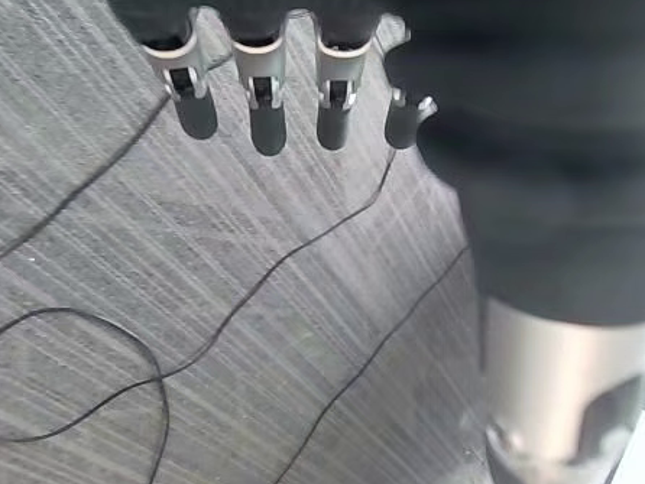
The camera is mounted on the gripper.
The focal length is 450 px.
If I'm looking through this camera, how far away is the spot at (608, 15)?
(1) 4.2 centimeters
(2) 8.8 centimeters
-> (1) 4.2 centimeters
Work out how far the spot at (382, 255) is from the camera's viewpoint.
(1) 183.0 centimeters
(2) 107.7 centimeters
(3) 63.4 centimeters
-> (2) 107.7 centimeters
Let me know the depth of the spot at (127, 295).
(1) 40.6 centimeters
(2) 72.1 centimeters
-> (2) 72.1 centimeters
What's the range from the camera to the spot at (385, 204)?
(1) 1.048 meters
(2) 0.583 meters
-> (1) 1.048 meters
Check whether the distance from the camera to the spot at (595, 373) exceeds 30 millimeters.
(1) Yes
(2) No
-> (1) Yes
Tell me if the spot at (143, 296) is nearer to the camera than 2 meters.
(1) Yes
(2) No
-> (1) Yes
